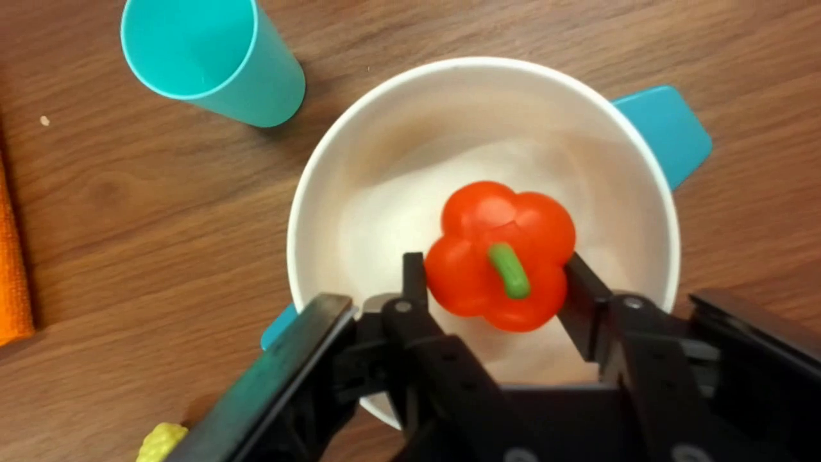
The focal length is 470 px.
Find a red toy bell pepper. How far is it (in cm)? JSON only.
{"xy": [480, 222], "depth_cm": 14.8}
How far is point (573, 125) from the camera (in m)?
0.168
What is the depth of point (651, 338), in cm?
10.2
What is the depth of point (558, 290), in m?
0.149
